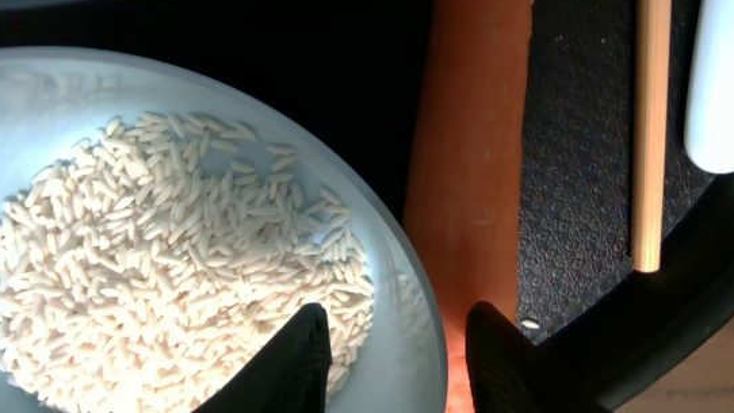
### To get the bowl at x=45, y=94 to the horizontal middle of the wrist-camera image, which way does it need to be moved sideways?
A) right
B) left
A

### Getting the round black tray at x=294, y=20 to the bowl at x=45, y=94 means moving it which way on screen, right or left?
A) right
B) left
B

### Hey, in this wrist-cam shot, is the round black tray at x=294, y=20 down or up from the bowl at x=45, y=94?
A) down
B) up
B

